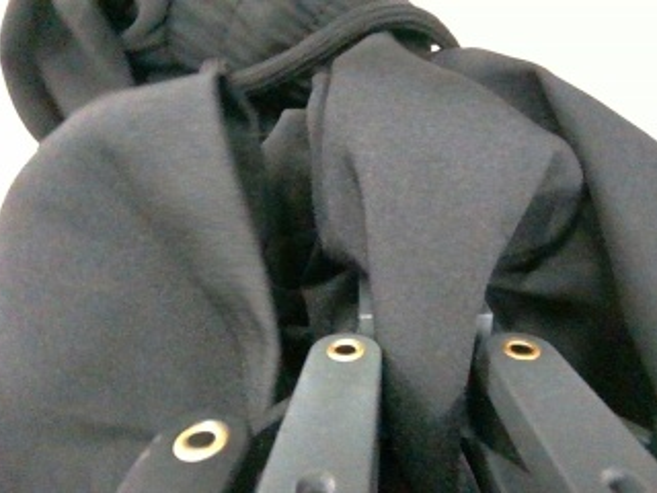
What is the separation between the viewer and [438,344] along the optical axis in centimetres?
7.4

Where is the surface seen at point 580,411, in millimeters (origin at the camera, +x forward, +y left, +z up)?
(54, -32, -21)

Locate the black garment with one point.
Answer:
(191,309)

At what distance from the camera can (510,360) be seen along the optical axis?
0.07m

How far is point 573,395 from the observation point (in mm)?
57

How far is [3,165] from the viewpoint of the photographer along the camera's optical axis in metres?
0.23

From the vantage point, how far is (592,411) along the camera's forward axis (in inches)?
2.10

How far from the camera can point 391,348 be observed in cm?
7.5

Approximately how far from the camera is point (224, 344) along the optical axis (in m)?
0.10

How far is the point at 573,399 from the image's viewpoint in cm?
5.6
